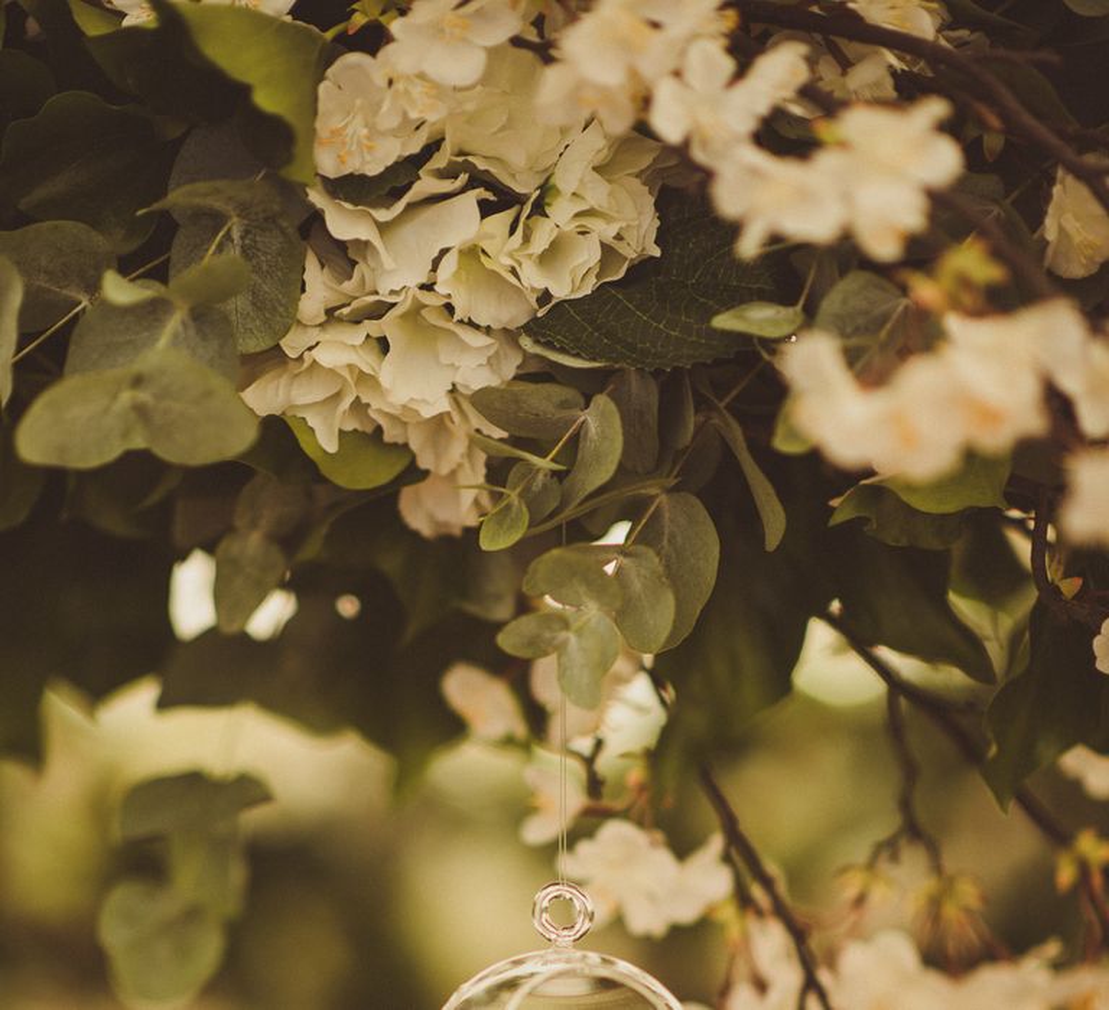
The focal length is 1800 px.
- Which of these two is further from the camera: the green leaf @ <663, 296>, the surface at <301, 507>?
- The surface at <301, 507>
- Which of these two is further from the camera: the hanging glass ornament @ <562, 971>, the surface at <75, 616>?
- The surface at <75, 616>
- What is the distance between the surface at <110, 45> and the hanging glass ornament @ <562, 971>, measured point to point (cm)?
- 29 centimeters
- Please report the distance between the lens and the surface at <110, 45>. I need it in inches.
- 20 inches
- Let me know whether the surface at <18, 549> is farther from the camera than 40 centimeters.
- Yes
